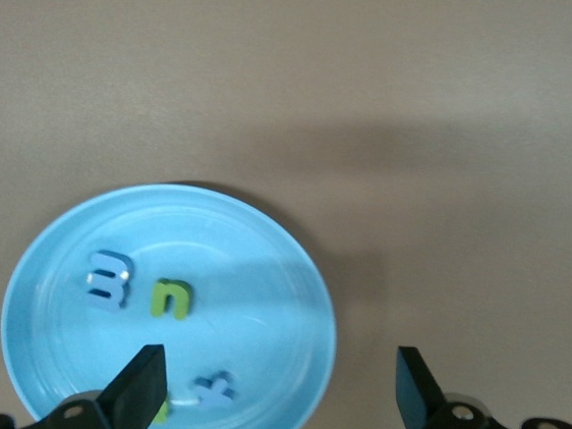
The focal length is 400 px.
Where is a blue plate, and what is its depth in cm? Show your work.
Location: (282, 276)
Edge pixels: (1, 321), (335, 321)
Apparent size = 335 - 1 = 334 px
Physical size: about 19.7 cm
Distance from the camera = focal length * physical size / apparent size = 400 * 19.7 / 334 = 23.6 cm
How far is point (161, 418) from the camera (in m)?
0.27
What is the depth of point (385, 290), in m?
0.27
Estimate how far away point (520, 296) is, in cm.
28.5
